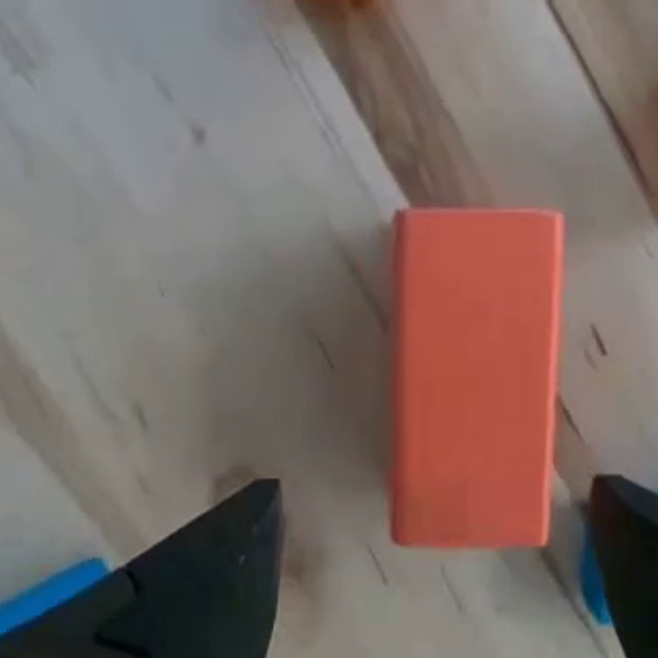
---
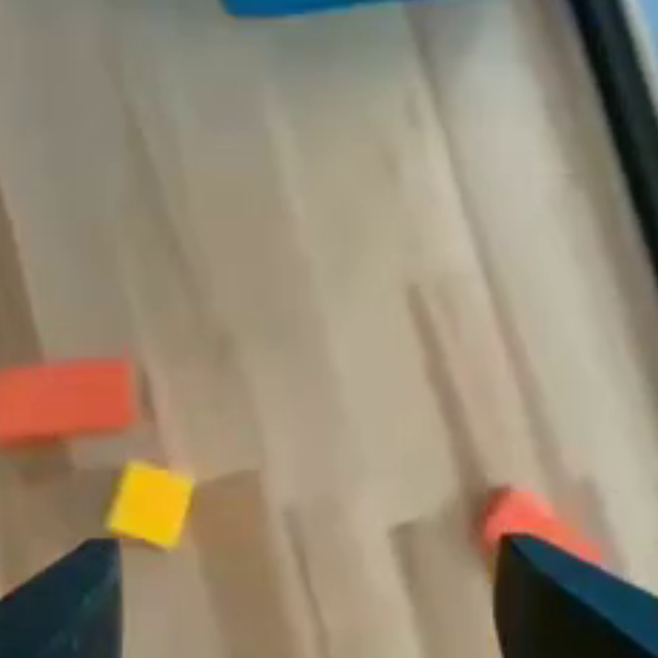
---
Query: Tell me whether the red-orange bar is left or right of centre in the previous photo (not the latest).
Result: right
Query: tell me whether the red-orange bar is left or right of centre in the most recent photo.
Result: left
